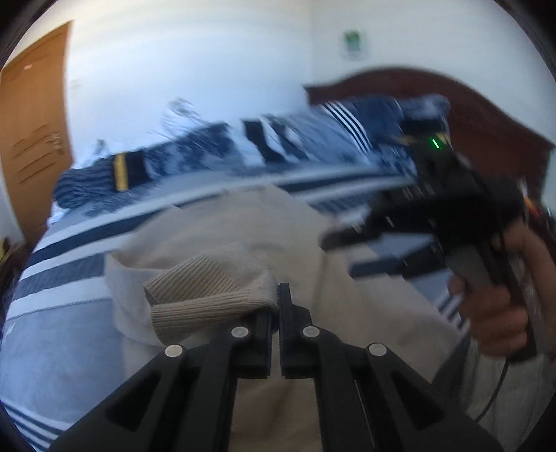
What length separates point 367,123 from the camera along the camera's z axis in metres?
0.754

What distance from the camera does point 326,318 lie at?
0.845 ft

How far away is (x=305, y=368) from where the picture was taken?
0.218ft

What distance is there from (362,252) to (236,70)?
186.7 centimetres

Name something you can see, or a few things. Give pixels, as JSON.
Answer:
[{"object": "yellow band", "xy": [121, 173]}, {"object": "dark wooden headboard", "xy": [487, 104]}]

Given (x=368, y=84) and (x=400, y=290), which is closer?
(x=400, y=290)

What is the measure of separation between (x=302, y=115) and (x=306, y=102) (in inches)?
55.22

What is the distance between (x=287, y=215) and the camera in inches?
18.54

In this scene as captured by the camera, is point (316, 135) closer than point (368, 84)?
Yes

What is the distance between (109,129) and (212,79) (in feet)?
3.105

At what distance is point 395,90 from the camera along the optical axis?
1091mm

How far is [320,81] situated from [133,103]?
5.705 feet

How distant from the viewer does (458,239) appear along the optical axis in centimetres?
12.0

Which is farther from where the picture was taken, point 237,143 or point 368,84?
point 368,84

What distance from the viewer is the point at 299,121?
822mm

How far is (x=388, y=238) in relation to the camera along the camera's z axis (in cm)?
42.0

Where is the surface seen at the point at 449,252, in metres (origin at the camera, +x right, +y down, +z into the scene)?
(0.142, 0.016, 0.131)

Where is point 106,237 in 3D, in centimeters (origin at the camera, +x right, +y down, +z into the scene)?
(-45.3, 1.4, 44.3)
